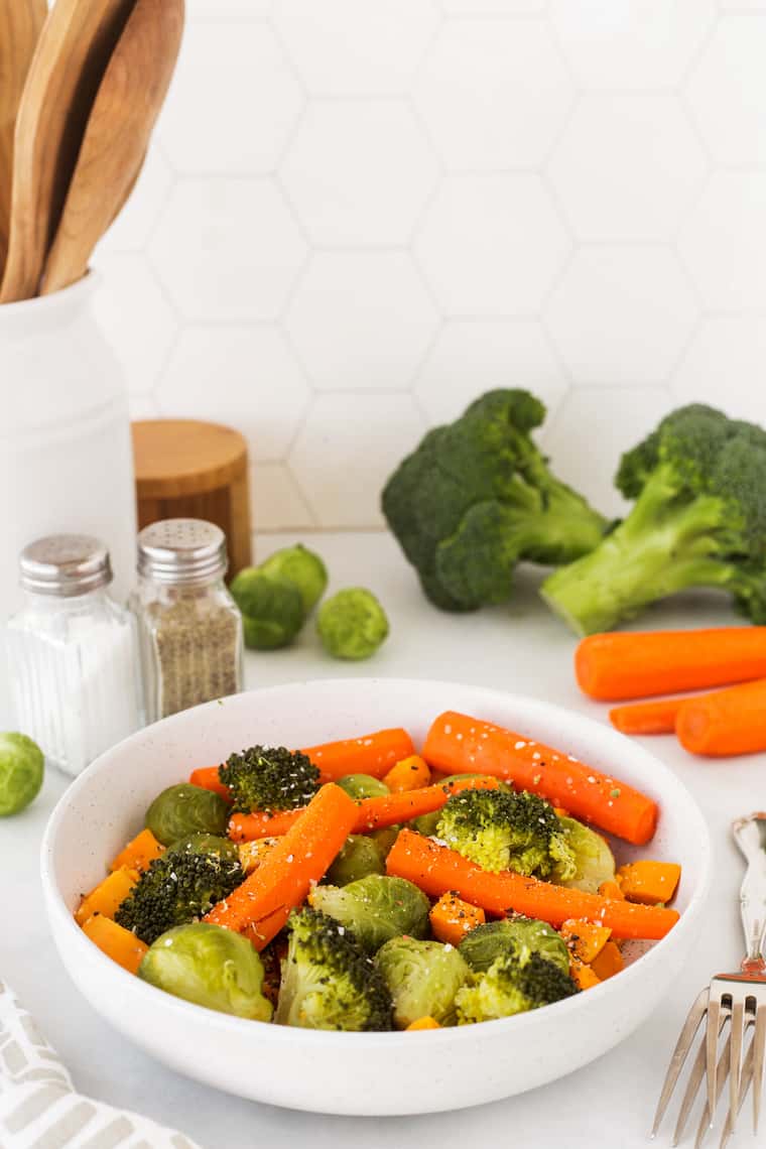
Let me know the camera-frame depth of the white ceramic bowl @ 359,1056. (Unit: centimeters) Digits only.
64.6
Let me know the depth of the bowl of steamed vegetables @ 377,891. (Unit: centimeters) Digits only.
73.3
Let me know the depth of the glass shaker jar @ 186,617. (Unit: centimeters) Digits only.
90.2
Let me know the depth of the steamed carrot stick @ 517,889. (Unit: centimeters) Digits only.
74.8
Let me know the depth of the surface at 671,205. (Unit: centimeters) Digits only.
108.0
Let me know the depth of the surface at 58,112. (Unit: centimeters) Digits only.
84.5
